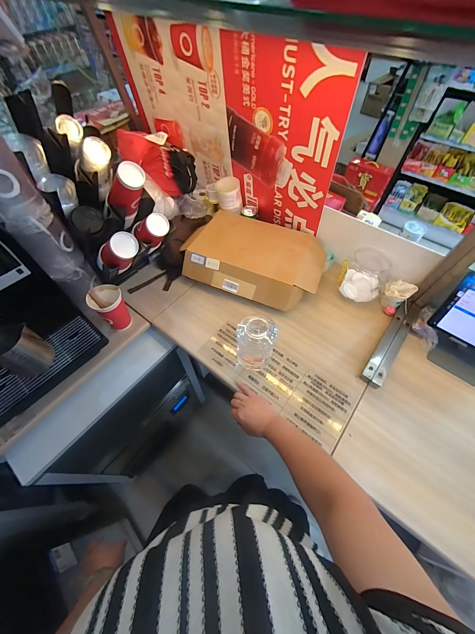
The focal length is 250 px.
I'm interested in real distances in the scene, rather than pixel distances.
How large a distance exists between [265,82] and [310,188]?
271 mm

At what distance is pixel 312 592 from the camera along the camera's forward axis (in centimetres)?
21.4

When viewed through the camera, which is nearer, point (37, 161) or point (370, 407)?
point (370, 407)

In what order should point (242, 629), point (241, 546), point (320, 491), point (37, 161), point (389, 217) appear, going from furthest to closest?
1. point (389, 217)
2. point (37, 161)
3. point (320, 491)
4. point (241, 546)
5. point (242, 629)

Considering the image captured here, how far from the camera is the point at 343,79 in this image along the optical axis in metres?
0.507

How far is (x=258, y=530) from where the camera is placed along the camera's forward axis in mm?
280

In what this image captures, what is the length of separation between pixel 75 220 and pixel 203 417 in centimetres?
111.1

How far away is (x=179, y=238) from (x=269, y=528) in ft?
2.688

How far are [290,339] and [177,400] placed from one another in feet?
1.983

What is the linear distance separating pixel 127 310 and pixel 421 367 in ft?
2.793

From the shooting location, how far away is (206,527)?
290 mm

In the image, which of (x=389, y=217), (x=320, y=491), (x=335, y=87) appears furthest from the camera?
(x=389, y=217)

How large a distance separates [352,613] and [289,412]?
43.5 centimetres

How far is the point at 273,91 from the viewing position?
1.964ft

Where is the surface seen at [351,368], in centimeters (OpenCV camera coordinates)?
(31.4, 14.1, 68.8)

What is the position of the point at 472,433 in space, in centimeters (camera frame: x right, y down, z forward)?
(55.9, 27.8, 59.3)

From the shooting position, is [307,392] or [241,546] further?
[307,392]

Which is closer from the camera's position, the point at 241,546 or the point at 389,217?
the point at 241,546

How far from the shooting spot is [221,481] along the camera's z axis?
47.26 inches

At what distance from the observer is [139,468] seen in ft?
3.782

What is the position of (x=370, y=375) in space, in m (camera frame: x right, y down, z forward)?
(0.347, 0.152, 0.651)

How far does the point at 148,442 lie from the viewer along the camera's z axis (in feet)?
3.661

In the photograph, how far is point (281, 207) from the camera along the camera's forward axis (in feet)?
2.816
